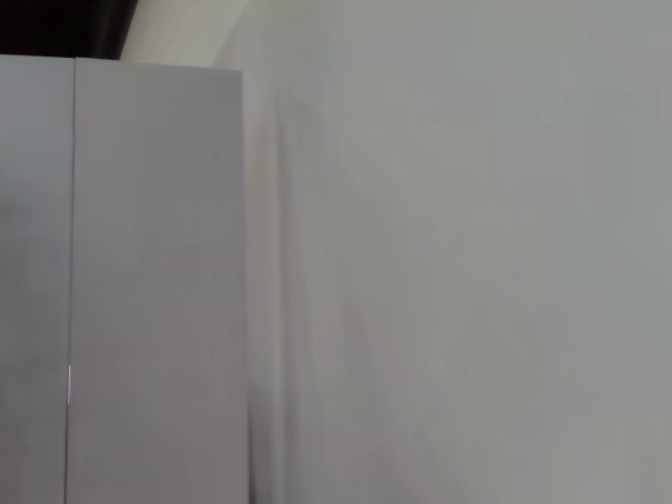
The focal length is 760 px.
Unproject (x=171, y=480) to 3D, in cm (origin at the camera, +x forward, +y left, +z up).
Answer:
(161.5, 34.9, -48.6)

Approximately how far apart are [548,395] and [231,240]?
3.457 feet

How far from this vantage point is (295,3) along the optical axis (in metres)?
1.546

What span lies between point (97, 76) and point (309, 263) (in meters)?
0.682

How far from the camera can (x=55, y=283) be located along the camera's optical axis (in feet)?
5.313

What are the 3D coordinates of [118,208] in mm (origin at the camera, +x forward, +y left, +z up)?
(1680, 477, 96)

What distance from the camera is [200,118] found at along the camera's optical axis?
5.774ft

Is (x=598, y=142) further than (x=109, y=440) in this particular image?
No

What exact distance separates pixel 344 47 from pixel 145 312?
28.92 inches

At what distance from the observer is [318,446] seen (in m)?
1.409

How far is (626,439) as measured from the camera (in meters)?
0.713

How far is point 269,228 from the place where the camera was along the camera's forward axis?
1.710m

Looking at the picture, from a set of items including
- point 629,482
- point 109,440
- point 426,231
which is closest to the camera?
point 629,482

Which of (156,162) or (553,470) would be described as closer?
(553,470)

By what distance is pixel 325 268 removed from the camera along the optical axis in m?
1.388

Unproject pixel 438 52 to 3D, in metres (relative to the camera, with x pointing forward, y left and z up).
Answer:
(1.018, -0.137, 0.265)

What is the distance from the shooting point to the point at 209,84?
1.780 m

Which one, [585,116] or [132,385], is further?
[132,385]

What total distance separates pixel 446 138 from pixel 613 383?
0.403 meters

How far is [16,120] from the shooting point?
1.651 m

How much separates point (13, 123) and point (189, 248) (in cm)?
45.2

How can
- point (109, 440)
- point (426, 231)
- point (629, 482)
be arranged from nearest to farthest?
point (629, 482), point (426, 231), point (109, 440)

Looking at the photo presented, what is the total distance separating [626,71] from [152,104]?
124.2 cm
